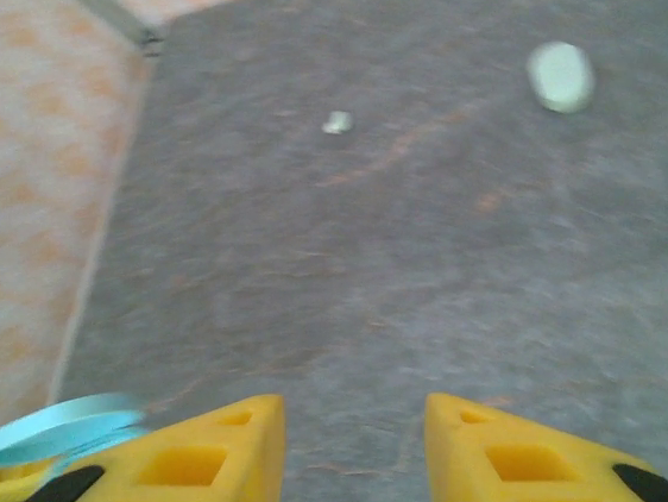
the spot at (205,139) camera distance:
24.8 inches.
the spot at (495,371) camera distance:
14.6 inches.
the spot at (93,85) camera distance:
29.9 inches.
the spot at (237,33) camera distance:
26.2 inches.
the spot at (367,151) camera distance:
19.4 inches.
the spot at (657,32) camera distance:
14.9 inches.
